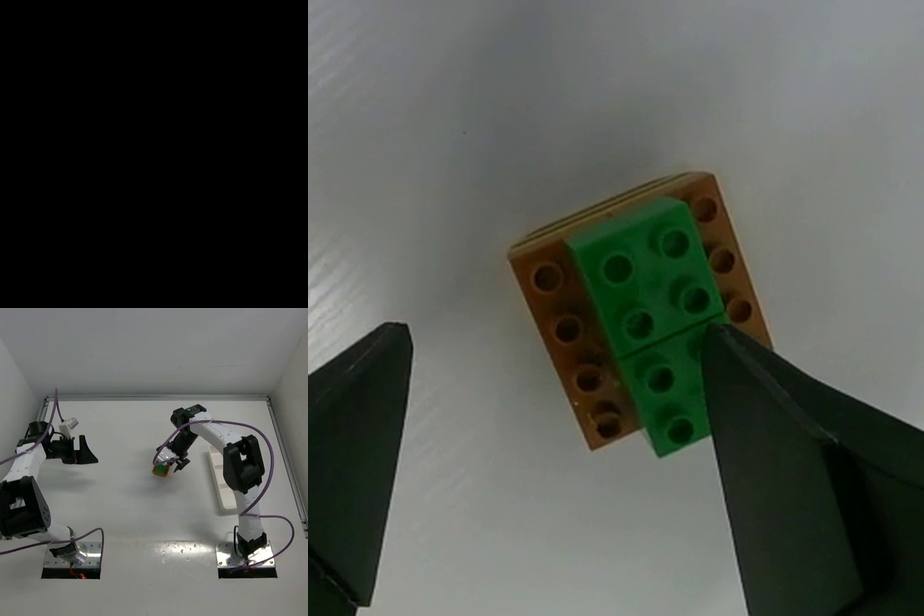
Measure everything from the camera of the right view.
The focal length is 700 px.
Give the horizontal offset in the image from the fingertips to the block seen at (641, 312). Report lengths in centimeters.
Maybe 2.2 centimeters to the right.

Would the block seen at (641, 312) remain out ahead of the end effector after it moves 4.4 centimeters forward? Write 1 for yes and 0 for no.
0

